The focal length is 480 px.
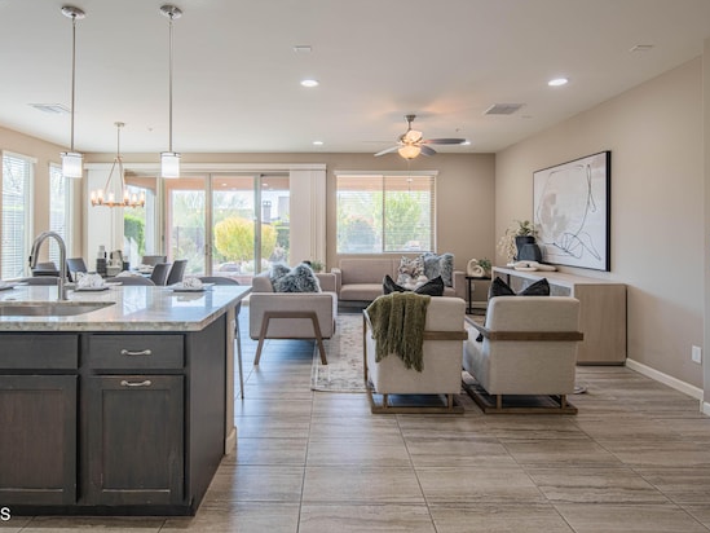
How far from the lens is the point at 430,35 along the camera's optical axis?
3.65m

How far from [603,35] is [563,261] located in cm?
315

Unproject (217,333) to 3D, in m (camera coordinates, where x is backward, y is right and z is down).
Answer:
(-2.55, -0.74, 0.36)

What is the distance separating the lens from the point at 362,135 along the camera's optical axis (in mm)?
7084

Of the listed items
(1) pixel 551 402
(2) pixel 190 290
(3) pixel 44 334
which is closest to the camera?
(3) pixel 44 334

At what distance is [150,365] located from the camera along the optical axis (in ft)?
6.68

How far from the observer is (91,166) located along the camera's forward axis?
27.6 ft

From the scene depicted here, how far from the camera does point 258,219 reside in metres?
8.73

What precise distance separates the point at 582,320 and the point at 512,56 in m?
2.63

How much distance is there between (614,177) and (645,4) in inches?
88.9

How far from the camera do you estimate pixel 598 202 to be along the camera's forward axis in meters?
5.41

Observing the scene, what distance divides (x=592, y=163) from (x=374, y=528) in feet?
15.9

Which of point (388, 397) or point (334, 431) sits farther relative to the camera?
point (388, 397)

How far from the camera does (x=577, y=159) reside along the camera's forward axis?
19.3ft

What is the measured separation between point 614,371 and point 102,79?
18.7 ft

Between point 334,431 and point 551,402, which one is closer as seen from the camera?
point 334,431

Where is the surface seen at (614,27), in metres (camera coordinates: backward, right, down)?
(-3.55, 1.87, -1.72)

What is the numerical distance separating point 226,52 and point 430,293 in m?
2.56

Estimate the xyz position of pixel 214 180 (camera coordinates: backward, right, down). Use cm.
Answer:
(-867, -259, -158)

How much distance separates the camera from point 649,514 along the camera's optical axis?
2.29m

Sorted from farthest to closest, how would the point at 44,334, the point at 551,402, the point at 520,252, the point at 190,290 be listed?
the point at 520,252 > the point at 551,402 > the point at 190,290 > the point at 44,334

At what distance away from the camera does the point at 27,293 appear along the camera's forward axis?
2869 millimetres

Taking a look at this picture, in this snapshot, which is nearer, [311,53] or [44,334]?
[44,334]
